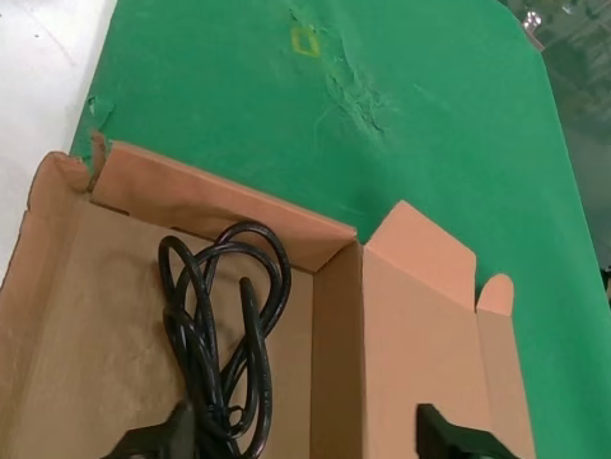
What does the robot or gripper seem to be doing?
It seems to be putting a black cable into a cardboard box or taking it out.
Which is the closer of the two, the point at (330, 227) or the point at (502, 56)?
I'd say the point at (330, 227).
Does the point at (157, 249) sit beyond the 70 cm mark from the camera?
Nope.
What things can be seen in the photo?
There is an open brown cardboard box, a coiled black cable, a green surface and the dark tips of a gripper.
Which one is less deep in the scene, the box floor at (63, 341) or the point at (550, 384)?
Should be the box floor at (63, 341).
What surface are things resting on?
They are on a green surface that has some scuffs or creases on it.
